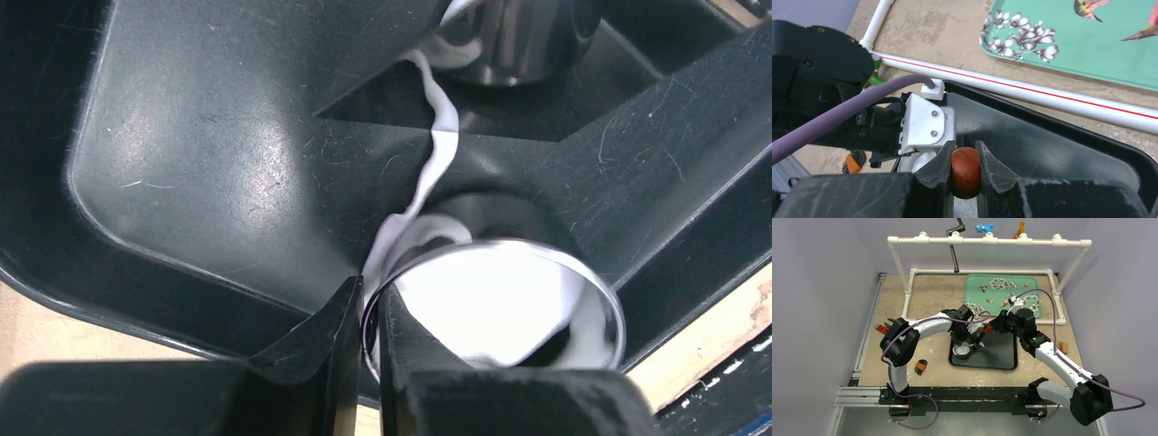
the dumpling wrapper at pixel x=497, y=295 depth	14.6 cm.
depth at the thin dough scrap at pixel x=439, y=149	13.3 cm.
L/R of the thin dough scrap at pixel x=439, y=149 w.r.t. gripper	Right.
